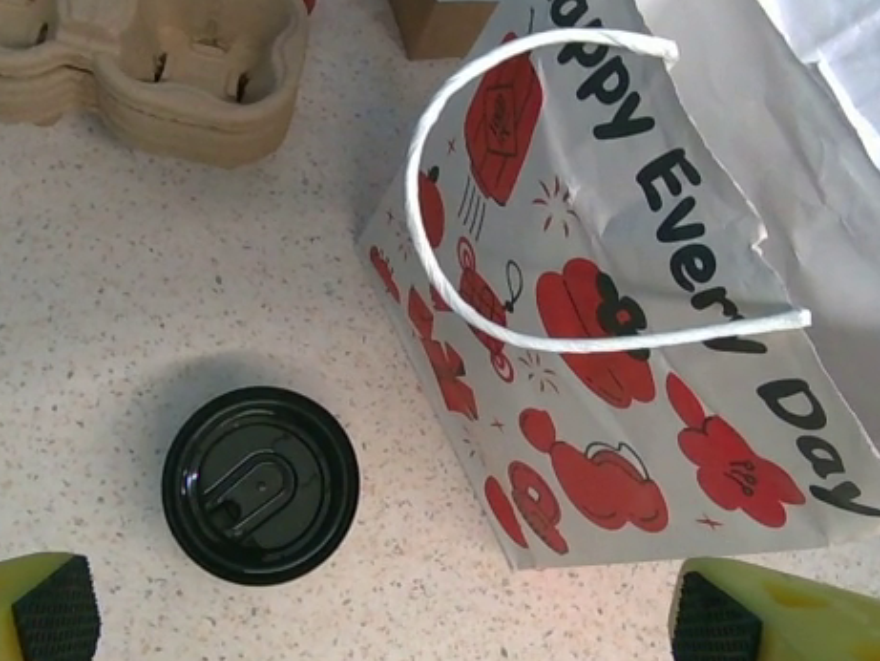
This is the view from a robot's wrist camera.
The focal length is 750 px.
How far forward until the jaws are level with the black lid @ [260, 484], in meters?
0.210 meters
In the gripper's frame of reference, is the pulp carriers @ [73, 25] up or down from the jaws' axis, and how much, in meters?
Up 0.036 meters
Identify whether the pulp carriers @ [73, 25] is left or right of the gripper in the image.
Left
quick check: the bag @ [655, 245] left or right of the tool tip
Right
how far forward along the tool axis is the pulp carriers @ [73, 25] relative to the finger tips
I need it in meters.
0.322 meters
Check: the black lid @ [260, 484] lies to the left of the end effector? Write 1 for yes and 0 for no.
1
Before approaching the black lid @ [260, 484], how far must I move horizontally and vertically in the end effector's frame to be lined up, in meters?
Left 0.056 meters, down 0.157 meters
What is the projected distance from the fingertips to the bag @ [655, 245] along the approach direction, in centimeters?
13.6 centimeters
